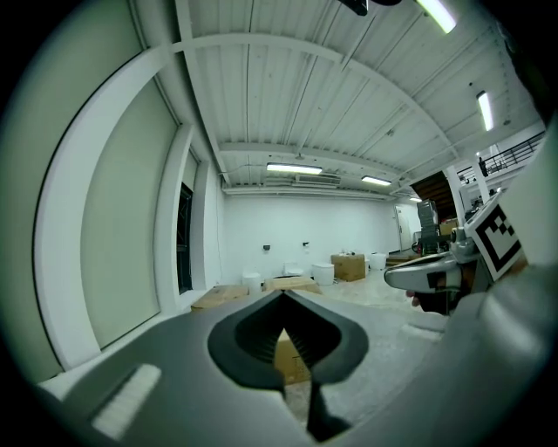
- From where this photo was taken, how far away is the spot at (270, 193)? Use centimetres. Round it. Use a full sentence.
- The distance between the lens and the spot at (270, 193) is 347 cm.
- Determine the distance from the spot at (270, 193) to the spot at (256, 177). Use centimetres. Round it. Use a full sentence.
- The estimated distance from the spot at (256, 177) to the spot at (270, 193) is 56 cm.
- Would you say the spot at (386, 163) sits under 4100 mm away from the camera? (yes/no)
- yes
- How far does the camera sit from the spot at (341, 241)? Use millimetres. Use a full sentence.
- The spot at (341, 241) sits 3695 mm from the camera.
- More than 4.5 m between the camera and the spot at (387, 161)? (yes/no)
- no
